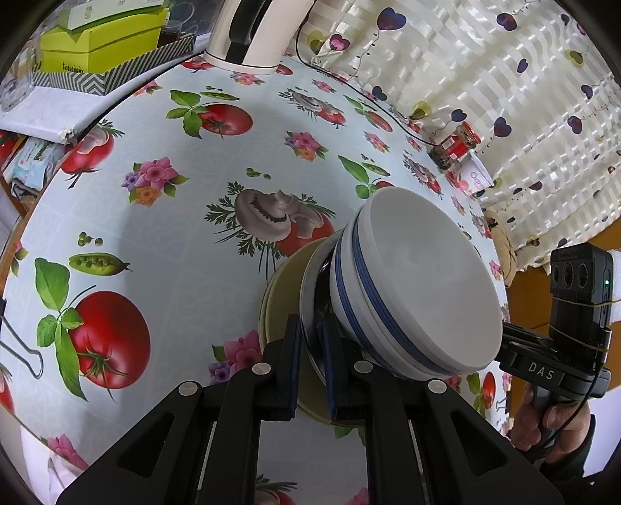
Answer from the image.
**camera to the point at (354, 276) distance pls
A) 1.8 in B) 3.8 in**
B)

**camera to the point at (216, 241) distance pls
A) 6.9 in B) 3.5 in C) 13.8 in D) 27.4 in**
A)

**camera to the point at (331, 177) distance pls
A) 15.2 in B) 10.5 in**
B)

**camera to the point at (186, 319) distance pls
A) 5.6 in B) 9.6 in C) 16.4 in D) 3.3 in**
A)

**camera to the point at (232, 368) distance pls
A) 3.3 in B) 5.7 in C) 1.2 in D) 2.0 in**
B)

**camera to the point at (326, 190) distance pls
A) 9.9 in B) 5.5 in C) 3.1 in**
A)

